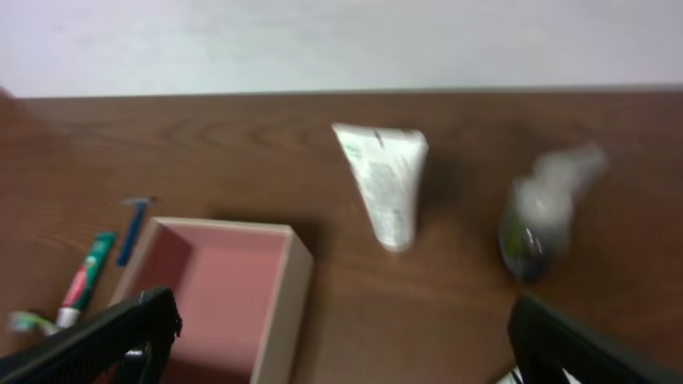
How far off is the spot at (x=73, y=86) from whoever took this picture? 77 centimetres from the camera.
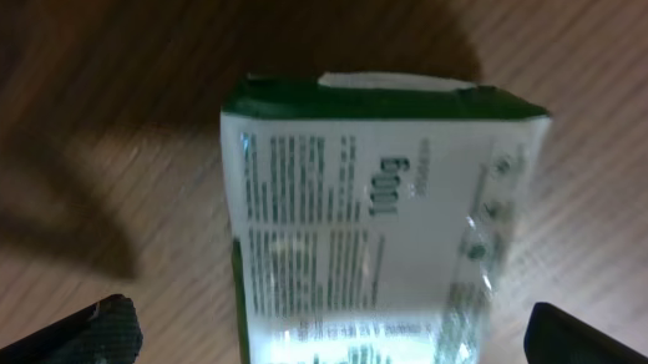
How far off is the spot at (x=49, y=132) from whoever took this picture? 9 centimetres from the camera.
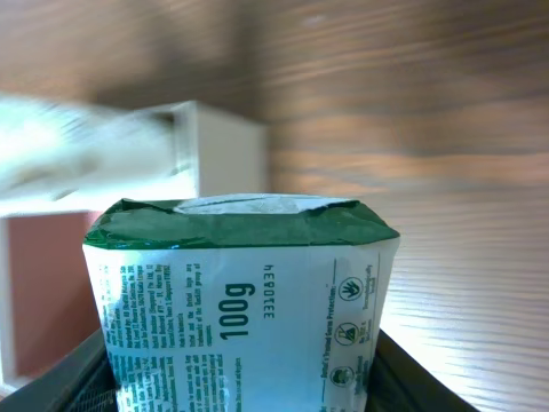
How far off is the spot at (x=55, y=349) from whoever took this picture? 30 centimetres from the camera.
